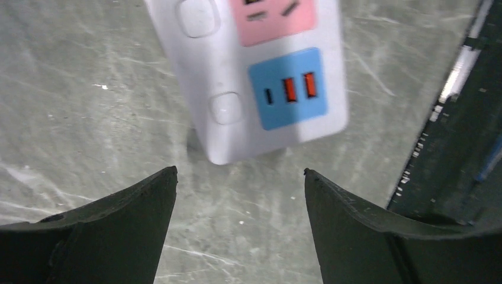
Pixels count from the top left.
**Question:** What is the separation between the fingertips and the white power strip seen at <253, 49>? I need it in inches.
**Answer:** About 2.7 in.

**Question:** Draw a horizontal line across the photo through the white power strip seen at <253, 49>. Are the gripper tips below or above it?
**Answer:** Below.

